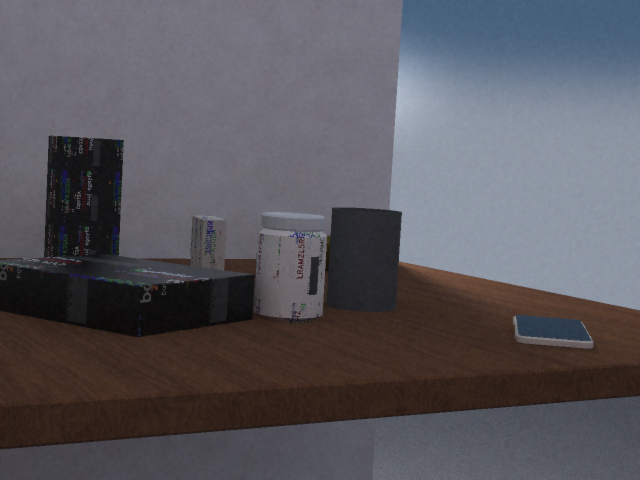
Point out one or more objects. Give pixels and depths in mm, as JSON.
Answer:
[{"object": "box", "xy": [83, 196], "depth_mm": 1334}]

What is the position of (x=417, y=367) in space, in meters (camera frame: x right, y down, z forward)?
(0.079, 0.104, 0.876)

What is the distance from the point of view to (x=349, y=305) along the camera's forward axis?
118.0 cm

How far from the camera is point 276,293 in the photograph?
3.477 ft

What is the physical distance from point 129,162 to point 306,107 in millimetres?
312

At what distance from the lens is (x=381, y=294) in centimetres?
118.2

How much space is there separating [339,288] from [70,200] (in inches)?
14.62

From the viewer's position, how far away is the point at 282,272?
105.7 centimetres

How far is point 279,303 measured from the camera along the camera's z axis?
106.0cm

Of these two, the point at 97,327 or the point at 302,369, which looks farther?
the point at 97,327

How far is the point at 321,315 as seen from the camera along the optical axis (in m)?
1.087

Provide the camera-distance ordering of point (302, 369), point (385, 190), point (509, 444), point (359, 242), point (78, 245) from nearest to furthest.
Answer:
point (302, 369)
point (359, 242)
point (78, 245)
point (385, 190)
point (509, 444)

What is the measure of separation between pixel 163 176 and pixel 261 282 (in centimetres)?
60.3

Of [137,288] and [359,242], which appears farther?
[359,242]

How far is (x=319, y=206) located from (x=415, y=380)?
952 millimetres

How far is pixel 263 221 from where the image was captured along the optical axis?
1.074 metres

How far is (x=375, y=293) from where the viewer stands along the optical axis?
3.868ft

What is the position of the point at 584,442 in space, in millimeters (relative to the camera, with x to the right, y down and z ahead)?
(961, 736, 3914)
